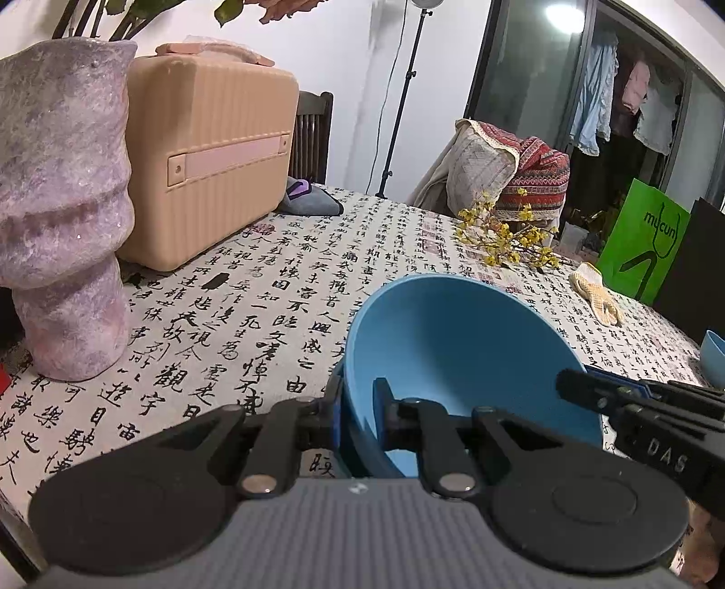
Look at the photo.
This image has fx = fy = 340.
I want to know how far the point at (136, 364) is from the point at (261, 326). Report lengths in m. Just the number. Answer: 0.126
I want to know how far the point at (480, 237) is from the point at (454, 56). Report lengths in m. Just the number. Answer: 1.543
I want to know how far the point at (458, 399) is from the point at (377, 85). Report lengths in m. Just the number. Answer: 1.868
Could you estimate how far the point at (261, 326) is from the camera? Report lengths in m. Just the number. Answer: 0.317
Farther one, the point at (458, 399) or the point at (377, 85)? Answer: point at (377, 85)
